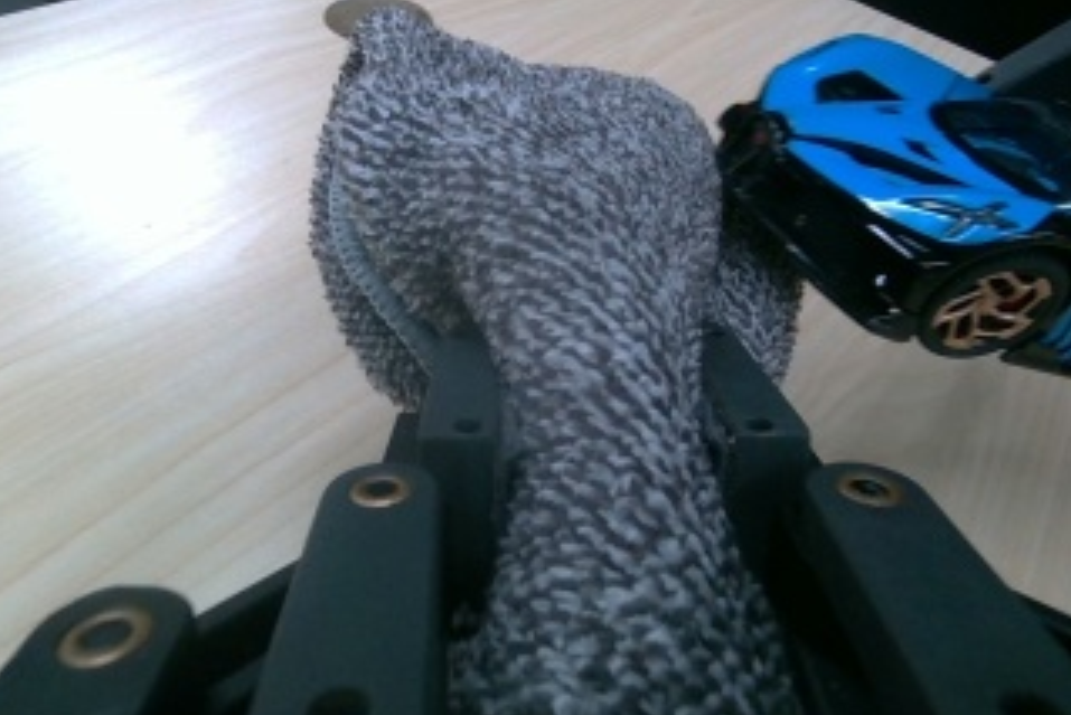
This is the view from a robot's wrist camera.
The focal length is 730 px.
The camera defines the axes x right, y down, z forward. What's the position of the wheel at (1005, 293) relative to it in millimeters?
(75, -5, 110)
